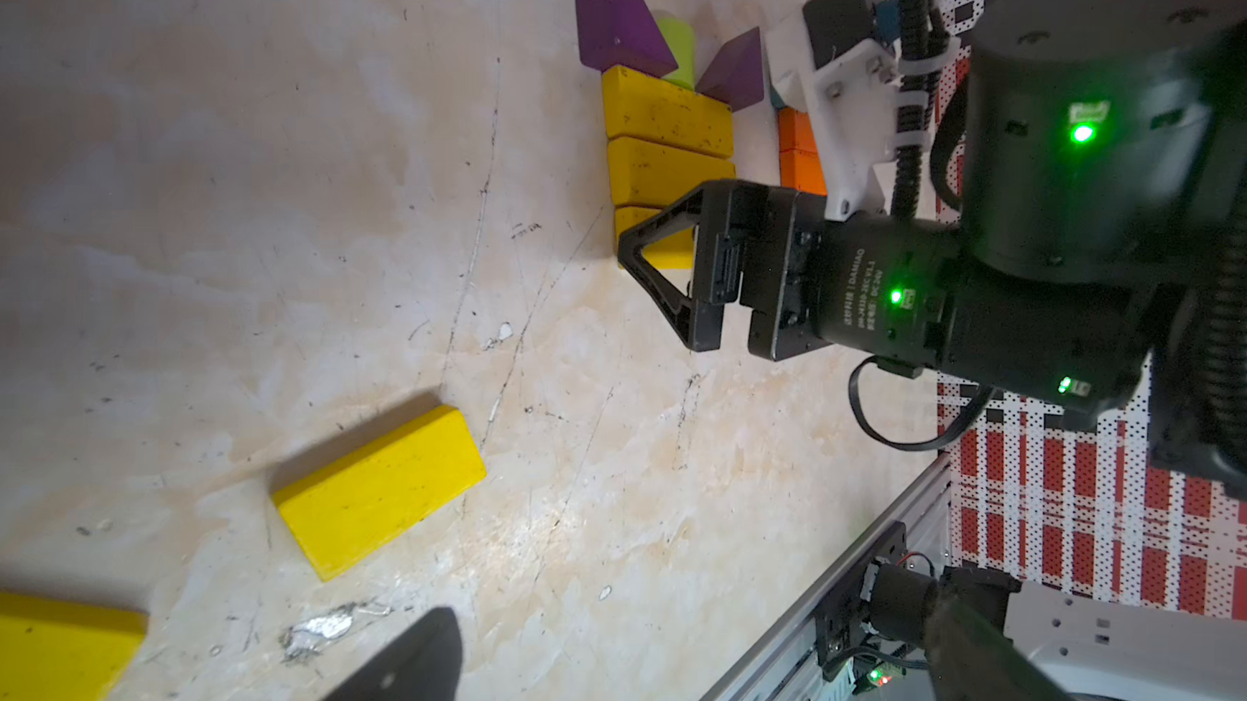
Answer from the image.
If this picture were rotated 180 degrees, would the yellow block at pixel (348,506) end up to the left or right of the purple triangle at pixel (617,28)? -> right
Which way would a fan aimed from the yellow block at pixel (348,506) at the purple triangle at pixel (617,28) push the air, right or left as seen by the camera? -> right
